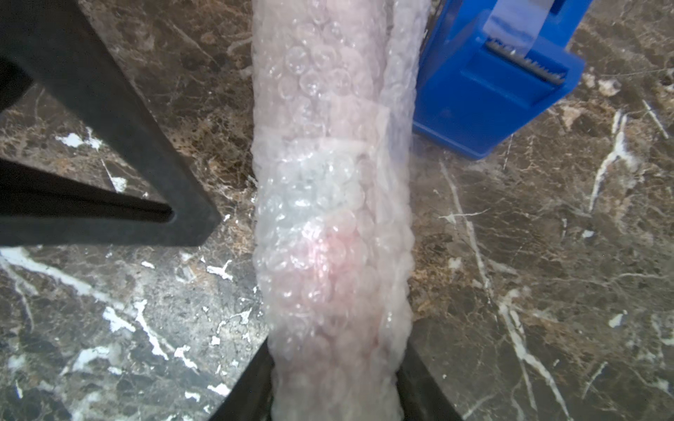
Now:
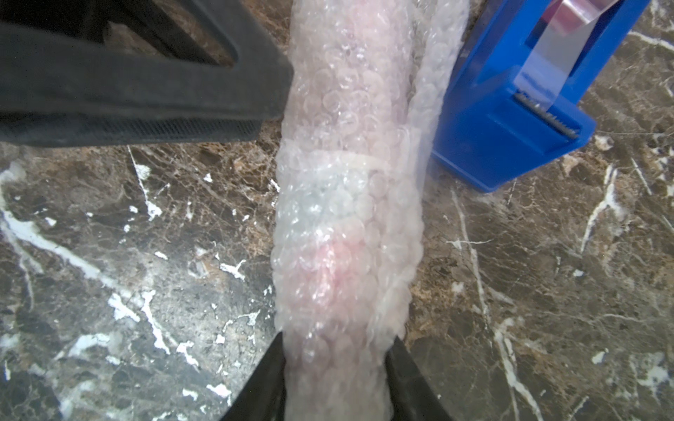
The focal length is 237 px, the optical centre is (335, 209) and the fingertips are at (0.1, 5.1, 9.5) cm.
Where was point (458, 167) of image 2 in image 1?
[444, 136]
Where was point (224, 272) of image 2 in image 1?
[211, 274]
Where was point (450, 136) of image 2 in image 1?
[428, 103]
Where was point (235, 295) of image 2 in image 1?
[225, 295]
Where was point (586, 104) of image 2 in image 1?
[586, 47]
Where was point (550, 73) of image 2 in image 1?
[527, 13]
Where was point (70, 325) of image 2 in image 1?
[70, 341]
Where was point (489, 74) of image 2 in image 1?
[460, 25]
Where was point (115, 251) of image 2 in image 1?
[103, 265]
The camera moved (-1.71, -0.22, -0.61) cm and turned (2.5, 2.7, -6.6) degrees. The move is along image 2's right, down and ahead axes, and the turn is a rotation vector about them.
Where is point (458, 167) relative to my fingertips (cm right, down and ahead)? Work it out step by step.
Match in image 1: (444, 136)
Lens distortion: small, but non-square pixels can throw off triangulation
Depth ≈ 15.0 cm
Right of the camera ≈ 7.8 cm
Down from the camera ≈ -2.5 cm
From the fingertips = (right, down, depth) - fingertips = (7.8, -2.5, 15.0) - (0.1, 5.1, 9.5) = (7.7, -7.6, 5.5) cm
Would closing now pinch that exact spot? no
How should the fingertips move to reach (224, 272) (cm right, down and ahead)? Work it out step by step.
Match in image 1: (211, 274)
Lens distortion: small
With the camera's turn undone = (211, 274) rotated by (-2.5, -2.7, 6.6) degrees = (187, 271)
Shift in x = 187 - 224 = -37 px
Pixels from centre = 187 - 335 = -148 px
Depth = (focal length * move right - pixels from centre * move ahead) / shift = (237 * (-1.71) - (-148) * (-0.61)) / (-37) = (-405.27 - 90.28) / (-37) = -495.55 / (-37) = 13.4 cm
Right of the camera ≈ -6.3 cm
Down from the camera ≈ 3.3 cm
From the fingertips = (right, down, depth) - fingertips = (-6.3, 3.3, 13.4) - (0.1, 5.1, 9.5) = (-6.4, -1.8, 3.9) cm
Would closing now pinch that exact spot? no
